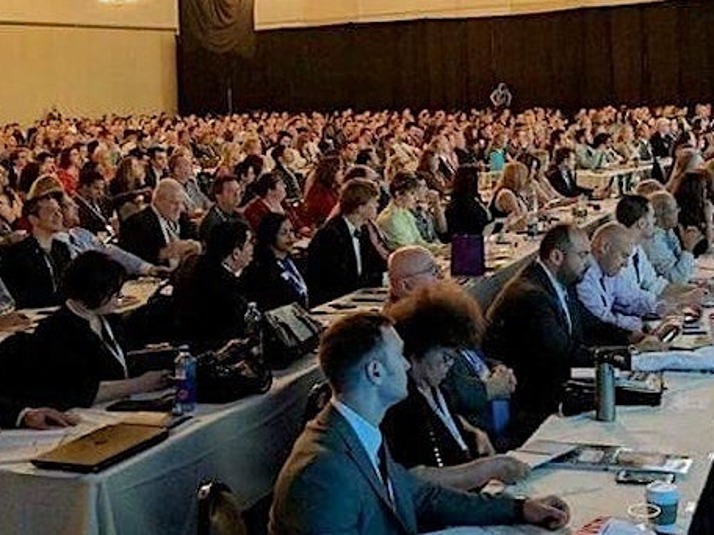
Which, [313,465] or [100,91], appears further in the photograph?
[100,91]

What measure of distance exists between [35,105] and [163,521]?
2359cm

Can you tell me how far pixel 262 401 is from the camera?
4.05 m

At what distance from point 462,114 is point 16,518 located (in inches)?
865

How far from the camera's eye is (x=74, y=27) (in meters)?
26.4

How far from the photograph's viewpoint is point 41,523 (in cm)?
340

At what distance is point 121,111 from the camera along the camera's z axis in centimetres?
2797

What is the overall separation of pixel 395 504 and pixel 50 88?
81.1ft

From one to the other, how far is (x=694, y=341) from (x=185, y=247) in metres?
3.80

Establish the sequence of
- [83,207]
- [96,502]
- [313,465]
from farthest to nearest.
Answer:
[83,207] → [96,502] → [313,465]

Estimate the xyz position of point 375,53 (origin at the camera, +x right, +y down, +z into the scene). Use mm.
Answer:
(414, -4862, 26994)

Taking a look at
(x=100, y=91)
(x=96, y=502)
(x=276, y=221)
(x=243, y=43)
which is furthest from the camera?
(x=100, y=91)

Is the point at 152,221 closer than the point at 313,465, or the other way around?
the point at 313,465

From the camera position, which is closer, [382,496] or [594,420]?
[382,496]

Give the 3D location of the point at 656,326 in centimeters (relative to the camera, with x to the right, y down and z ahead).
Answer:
(132, 26, 513)

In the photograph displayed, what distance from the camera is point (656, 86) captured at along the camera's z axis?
2365cm

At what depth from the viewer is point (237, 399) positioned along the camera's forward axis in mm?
3975

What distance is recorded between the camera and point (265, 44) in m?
29.0

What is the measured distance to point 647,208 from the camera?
587 cm

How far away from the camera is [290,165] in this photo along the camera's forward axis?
562 inches

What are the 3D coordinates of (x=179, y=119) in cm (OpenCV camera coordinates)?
(-375, -316, 2576)

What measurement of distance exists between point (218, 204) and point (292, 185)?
4.58 meters

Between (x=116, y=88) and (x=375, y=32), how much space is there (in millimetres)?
6018
